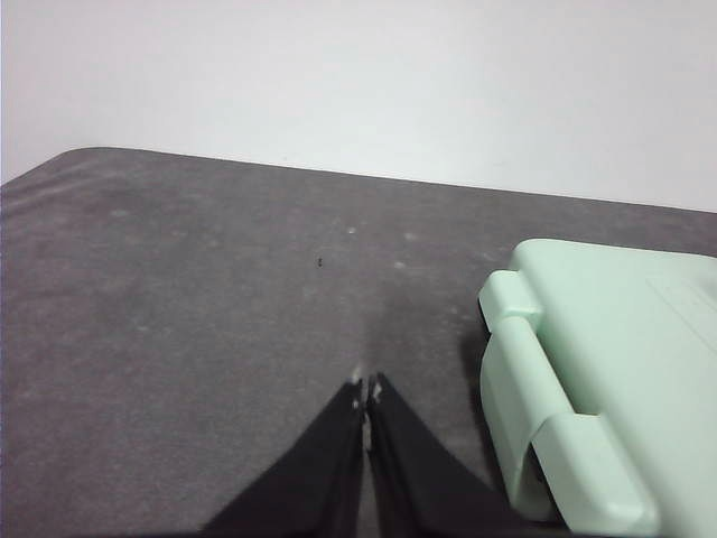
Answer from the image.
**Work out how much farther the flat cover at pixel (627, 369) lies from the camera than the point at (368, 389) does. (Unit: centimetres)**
10.9

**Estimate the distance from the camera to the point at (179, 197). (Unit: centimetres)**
56.1

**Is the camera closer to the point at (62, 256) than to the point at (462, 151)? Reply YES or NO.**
YES.

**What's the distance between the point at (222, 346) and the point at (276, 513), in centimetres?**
29.0

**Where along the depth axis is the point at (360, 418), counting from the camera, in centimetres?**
9.9

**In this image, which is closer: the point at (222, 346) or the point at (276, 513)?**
point at (276, 513)

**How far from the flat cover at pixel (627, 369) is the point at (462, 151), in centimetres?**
52.2

